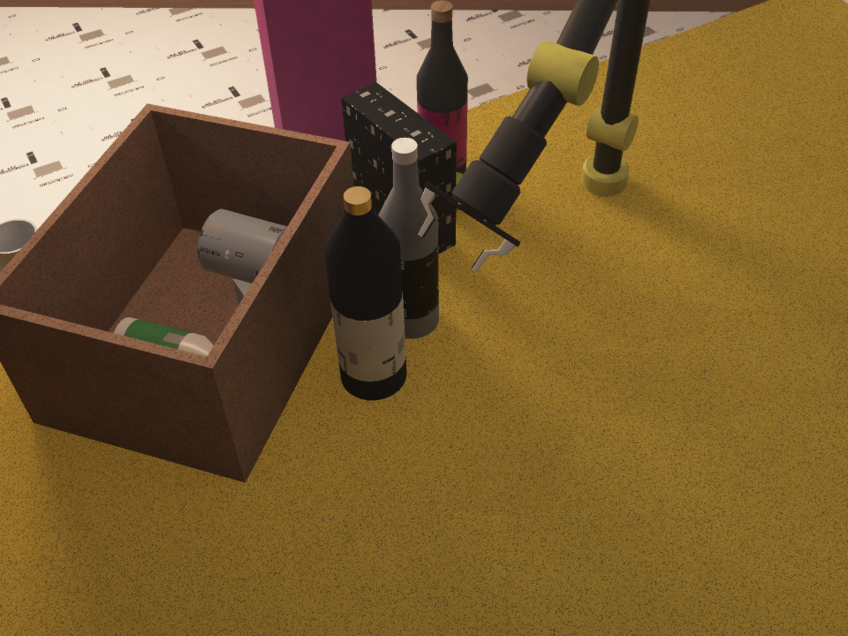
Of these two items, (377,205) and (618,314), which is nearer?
(618,314)

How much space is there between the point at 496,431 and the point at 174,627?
1.459 feet

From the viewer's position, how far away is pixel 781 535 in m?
1.110

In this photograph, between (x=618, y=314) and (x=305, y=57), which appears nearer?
(x=618, y=314)

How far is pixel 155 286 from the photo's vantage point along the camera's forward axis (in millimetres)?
1395

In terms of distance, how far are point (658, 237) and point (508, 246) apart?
0.462 meters

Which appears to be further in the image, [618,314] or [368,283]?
[618,314]

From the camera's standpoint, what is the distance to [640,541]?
1109mm

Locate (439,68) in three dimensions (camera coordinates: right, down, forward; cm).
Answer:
(2.2, -35.7, 137.7)

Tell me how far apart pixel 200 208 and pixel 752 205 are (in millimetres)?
842

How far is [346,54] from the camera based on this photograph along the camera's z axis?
273.0 cm

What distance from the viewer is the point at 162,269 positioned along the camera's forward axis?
55.82 inches

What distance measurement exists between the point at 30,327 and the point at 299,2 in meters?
1.705

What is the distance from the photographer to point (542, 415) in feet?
4.038

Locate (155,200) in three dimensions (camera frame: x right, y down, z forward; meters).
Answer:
(-0.386, -0.168, 1.381)

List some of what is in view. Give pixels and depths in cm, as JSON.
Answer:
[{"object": "jar", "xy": [237, 244], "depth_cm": 125.0}]

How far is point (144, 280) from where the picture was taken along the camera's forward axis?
4.599ft

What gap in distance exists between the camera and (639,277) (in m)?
1.392
